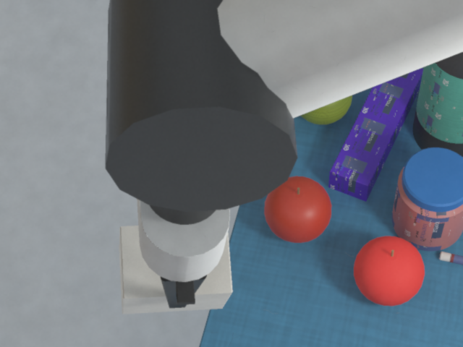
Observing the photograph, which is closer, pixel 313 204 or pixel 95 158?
pixel 313 204

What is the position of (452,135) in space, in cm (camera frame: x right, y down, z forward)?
(24.5, -4.2, 117.2)

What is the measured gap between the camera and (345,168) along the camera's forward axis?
117.7 cm

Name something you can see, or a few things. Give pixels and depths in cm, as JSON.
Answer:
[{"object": "jar", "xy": [430, 199], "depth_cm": 107.8}]

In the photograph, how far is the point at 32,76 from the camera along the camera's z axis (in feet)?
6.79

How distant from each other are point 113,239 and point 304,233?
31.41 inches

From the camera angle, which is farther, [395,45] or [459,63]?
[459,63]

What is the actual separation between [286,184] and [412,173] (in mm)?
134

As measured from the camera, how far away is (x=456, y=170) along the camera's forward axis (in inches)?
43.13

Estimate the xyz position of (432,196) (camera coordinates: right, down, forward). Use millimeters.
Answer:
(206, 23, 1080)

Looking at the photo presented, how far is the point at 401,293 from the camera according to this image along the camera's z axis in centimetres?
107.9

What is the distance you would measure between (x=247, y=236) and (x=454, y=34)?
0.68 m

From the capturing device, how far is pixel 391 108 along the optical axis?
3.995 ft

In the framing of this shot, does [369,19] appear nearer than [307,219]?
Yes

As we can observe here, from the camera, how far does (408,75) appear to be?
1.24 metres

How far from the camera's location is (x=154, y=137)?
0.53 m

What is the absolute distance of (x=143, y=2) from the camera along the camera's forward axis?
0.56 m

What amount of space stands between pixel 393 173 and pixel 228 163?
681mm
